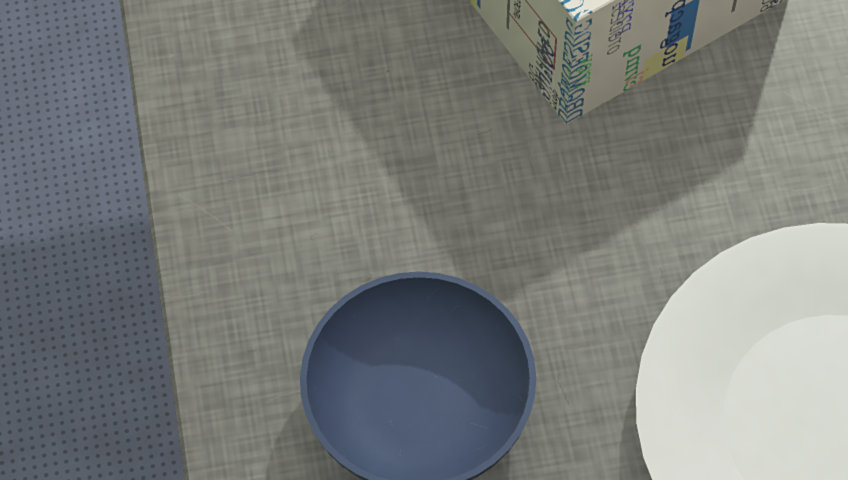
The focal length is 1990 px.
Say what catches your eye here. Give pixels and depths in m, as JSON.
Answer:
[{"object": "bowl", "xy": [418, 379], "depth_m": 0.934}]

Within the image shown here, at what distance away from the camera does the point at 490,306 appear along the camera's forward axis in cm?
92.4

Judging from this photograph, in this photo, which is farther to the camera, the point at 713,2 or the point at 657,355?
the point at 713,2

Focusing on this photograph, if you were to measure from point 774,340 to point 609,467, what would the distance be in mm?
102

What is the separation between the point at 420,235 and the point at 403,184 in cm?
3.0

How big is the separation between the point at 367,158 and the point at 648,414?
0.647 feet

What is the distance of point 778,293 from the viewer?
945 millimetres

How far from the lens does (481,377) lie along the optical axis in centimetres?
93.3

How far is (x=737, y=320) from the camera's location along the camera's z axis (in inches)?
37.00

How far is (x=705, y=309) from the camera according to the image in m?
0.937

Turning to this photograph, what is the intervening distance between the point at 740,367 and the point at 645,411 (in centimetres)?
5.7

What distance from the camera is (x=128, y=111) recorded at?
202.9 cm

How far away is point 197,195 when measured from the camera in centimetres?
98.6

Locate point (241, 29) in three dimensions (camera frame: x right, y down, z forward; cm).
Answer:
(-9.5, -10.9, 103.0)

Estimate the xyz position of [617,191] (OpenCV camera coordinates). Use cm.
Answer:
(9.6, -2.4, 98.3)

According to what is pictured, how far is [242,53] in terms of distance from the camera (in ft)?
3.359

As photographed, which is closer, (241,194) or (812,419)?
(812,419)

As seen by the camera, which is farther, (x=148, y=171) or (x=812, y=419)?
(x=148, y=171)
